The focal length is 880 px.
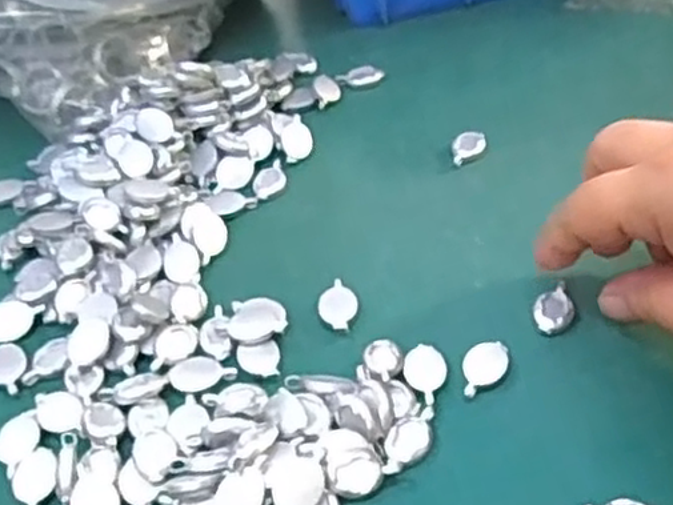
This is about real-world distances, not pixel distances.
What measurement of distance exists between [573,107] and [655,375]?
0.496 feet

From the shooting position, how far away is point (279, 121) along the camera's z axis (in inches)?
15.52

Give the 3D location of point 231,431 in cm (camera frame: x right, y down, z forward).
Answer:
(-3.3, 5.6, 28.0)

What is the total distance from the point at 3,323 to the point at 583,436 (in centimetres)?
21.0

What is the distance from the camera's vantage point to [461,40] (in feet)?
1.448

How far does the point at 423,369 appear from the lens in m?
0.296

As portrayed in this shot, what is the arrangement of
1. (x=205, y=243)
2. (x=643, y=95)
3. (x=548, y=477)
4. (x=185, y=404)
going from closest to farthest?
1. (x=548, y=477)
2. (x=185, y=404)
3. (x=205, y=243)
4. (x=643, y=95)

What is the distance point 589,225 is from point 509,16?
0.216 meters

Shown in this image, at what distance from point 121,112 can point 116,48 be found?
0.049m

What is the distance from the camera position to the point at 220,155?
377 mm

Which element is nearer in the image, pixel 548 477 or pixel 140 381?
pixel 548 477

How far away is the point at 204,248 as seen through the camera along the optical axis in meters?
0.348

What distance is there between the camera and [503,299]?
31.7 centimetres

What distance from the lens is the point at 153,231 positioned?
0.351 meters

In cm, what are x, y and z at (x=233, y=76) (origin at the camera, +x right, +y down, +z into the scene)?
(-4.7, -8.0, 39.7)

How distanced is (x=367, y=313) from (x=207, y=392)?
63 millimetres

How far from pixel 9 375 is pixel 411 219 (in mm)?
162

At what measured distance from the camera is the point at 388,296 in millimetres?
324

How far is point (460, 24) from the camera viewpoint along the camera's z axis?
45.2 cm

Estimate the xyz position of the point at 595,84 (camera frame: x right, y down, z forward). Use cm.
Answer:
(12.1, -7.9, 40.5)

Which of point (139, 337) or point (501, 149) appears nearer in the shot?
point (139, 337)

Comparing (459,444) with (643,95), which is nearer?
(459,444)

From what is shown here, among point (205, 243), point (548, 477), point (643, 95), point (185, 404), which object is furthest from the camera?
point (643, 95)
